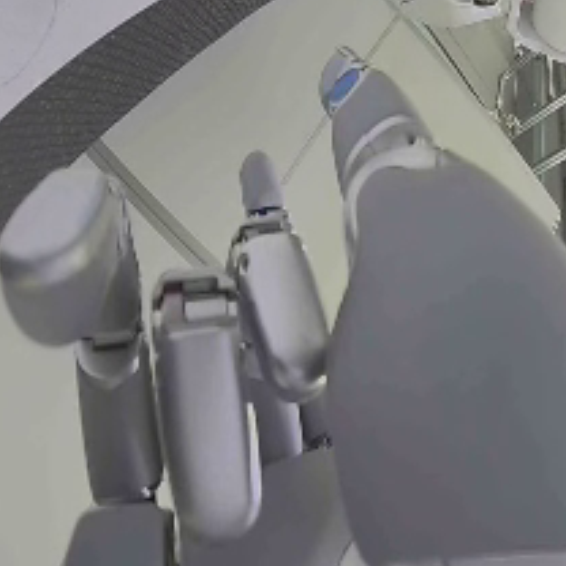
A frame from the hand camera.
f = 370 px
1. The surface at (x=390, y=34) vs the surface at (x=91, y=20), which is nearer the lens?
The surface at (x=91, y=20)
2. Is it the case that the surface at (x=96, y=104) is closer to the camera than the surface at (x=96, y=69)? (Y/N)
N
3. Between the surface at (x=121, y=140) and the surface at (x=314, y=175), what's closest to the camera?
The surface at (x=121, y=140)
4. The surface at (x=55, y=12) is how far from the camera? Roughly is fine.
17 cm
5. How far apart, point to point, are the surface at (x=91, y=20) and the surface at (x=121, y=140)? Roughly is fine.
82 cm
